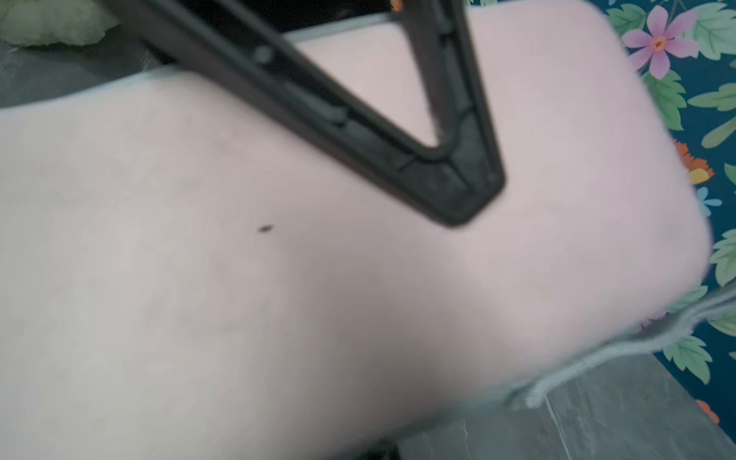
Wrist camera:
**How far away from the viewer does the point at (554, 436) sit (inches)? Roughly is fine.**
Approximately 13 inches.

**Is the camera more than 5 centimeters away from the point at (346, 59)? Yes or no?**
Yes.

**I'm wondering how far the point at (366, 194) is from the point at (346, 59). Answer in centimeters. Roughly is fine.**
Approximately 3 centimeters.

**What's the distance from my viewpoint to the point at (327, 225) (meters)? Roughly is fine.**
Approximately 0.07 meters.

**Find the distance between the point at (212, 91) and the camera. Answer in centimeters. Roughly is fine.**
Approximately 7 centimeters.

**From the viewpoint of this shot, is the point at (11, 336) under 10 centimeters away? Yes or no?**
Yes.

